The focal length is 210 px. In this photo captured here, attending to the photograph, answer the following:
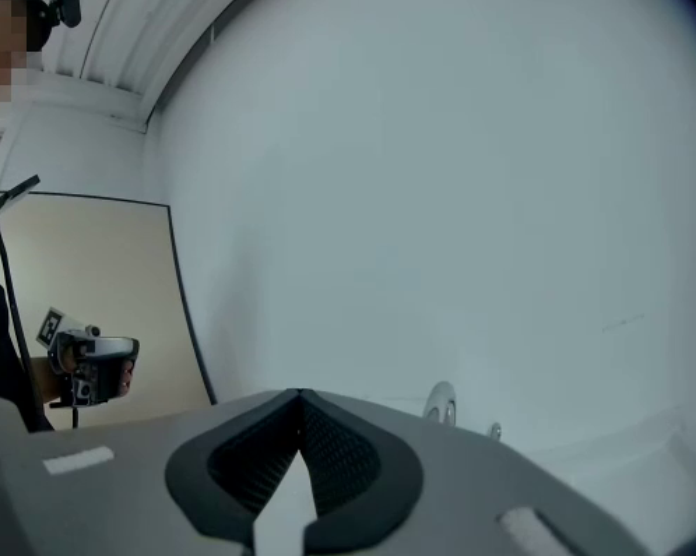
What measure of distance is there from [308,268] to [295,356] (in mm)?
216

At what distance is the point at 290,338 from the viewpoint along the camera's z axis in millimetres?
486

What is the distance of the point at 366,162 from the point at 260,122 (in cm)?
40.3

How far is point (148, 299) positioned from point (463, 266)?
0.983 metres

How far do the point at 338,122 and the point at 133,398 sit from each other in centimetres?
101.1

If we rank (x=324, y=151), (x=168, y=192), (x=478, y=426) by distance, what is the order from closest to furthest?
(x=478, y=426) → (x=324, y=151) → (x=168, y=192)

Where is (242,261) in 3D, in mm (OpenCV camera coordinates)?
(-302, -49, 559)

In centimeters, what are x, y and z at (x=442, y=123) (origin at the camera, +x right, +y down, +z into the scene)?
(18.3, -28.0, 33.9)

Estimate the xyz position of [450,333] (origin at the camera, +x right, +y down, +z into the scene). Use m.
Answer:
(0.175, 0.091, 0.346)

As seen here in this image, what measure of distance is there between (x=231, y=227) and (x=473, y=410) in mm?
747

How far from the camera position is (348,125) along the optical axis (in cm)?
41.4

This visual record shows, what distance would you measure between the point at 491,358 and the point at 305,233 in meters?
0.431

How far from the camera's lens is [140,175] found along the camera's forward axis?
0.919 m

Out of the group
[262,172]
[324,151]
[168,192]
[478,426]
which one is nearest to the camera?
[478,426]

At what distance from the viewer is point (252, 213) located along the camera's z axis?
21.25 inches

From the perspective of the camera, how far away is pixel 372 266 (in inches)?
15.85

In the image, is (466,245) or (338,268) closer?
(466,245)

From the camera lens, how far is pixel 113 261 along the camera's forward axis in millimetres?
506

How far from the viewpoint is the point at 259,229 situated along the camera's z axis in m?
0.528

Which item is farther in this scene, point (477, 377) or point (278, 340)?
point (278, 340)

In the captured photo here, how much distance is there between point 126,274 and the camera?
0.539 m

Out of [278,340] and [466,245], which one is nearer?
[466,245]

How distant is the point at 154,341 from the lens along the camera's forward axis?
55.2 centimetres
